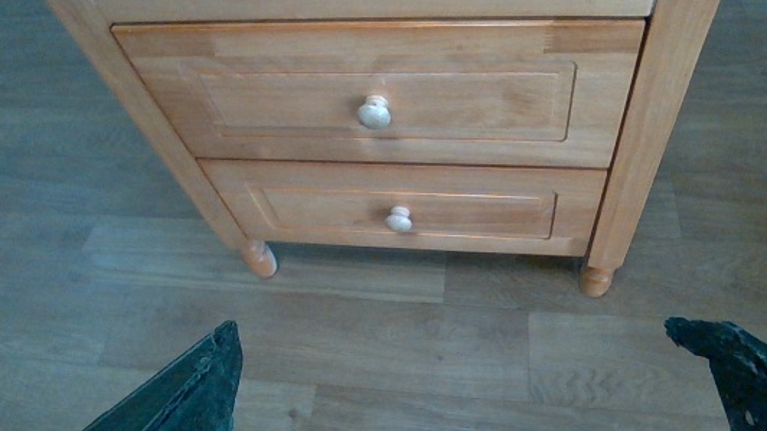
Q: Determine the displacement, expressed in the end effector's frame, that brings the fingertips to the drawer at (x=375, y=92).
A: 4.0 centimetres to the left, 6.9 centimetres down, 33.3 centimetres forward.
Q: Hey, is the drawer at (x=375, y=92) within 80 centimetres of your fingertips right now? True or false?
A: True.
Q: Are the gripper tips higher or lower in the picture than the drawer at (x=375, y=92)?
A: Lower.
